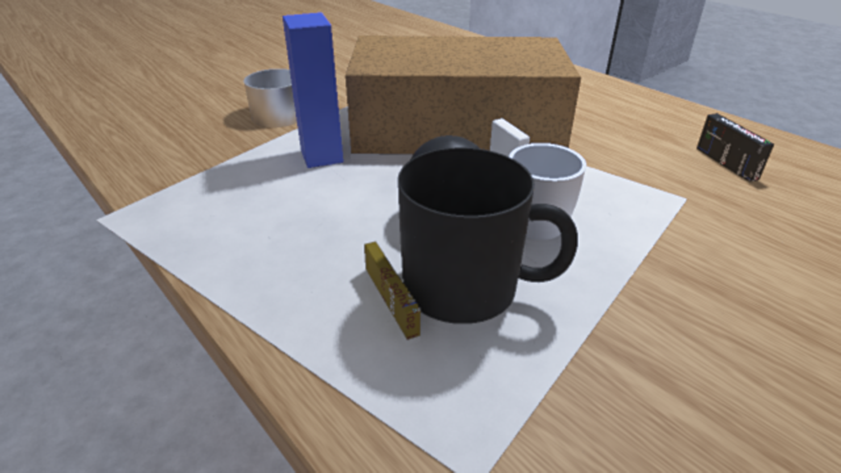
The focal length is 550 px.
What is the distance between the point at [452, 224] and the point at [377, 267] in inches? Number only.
3.0
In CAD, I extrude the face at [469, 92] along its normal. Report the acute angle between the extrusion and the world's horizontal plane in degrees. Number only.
0
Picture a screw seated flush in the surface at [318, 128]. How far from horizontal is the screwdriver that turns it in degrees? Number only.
0
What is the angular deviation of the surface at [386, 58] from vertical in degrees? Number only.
90
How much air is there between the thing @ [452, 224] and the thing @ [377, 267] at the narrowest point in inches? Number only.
0.2
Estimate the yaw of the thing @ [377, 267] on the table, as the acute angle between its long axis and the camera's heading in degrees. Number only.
25
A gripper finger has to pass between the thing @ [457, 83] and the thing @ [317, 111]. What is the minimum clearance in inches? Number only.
0.4
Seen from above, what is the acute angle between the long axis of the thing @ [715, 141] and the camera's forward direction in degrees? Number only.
19
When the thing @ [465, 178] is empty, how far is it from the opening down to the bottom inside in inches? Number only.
3.1
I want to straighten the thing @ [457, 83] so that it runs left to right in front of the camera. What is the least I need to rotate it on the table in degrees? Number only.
1
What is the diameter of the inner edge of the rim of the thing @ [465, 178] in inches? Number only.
3.1
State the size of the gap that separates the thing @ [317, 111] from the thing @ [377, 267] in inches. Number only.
6.1
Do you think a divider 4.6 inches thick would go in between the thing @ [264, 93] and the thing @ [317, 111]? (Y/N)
N.
